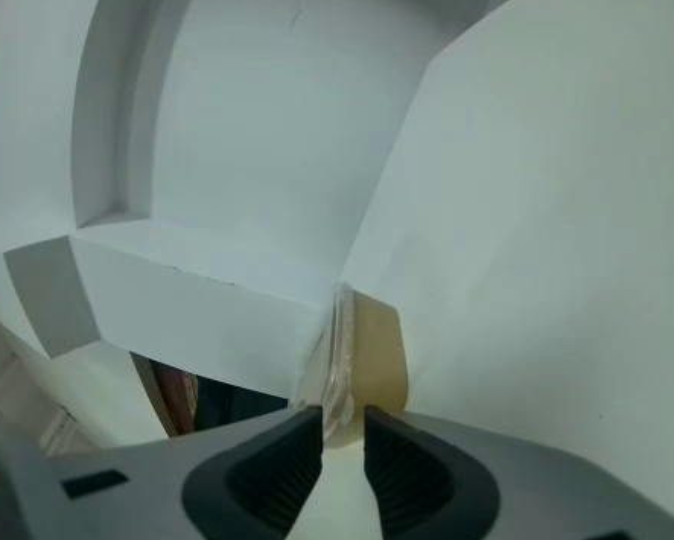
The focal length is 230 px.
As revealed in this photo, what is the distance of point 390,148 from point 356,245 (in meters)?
0.297

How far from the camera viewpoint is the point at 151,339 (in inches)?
22.35

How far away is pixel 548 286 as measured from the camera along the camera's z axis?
0.066 metres

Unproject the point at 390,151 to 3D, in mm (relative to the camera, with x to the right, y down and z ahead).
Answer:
(127, -291, 529)

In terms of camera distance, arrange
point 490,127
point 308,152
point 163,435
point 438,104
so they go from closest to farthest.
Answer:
point 490,127 → point 438,104 → point 308,152 → point 163,435

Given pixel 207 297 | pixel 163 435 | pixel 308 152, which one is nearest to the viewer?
pixel 207 297

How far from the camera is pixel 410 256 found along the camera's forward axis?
0.189 metres

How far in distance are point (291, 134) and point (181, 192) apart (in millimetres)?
338

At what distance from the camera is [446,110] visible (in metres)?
0.196

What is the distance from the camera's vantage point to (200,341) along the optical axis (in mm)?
558

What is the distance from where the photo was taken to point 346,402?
0.119 metres

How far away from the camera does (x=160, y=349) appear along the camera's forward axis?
0.584 m

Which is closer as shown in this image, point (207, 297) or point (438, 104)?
point (438, 104)

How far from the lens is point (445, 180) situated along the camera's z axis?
167 mm

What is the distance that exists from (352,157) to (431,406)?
556 millimetres

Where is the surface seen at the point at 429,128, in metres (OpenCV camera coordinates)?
(0.101, -0.159, 0.229)

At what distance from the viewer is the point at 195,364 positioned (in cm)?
60.7

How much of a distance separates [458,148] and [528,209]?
10.0 centimetres

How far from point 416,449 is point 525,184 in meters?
0.121

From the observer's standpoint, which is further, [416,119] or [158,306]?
[158,306]

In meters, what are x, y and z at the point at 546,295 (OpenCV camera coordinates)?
(0.075, 0.007, 0.065)

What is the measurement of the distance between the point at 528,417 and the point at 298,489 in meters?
0.092

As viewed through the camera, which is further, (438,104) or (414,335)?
(438,104)
